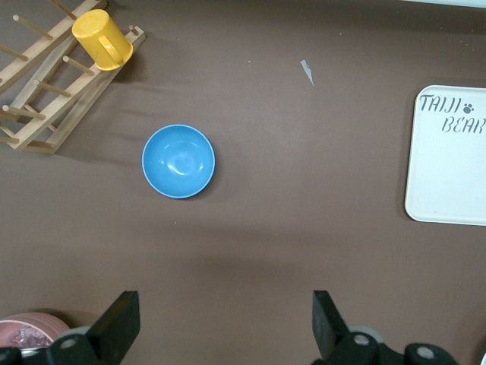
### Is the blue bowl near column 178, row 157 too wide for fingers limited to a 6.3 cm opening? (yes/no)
yes

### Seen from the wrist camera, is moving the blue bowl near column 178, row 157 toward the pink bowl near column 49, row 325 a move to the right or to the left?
left

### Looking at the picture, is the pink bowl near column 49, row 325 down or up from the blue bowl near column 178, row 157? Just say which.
down

